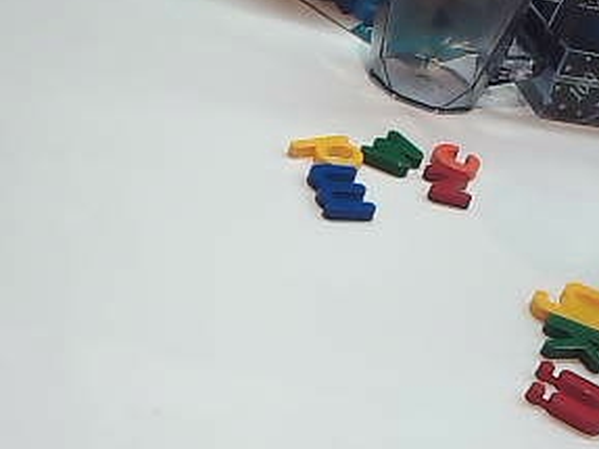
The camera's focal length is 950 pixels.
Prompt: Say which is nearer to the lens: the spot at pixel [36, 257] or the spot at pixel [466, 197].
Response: The spot at pixel [36, 257].

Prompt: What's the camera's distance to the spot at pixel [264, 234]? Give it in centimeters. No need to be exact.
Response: 37 cm.

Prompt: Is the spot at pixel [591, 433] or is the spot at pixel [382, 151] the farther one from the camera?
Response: The spot at pixel [382, 151].

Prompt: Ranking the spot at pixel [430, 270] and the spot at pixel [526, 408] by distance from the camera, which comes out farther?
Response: The spot at pixel [430, 270].

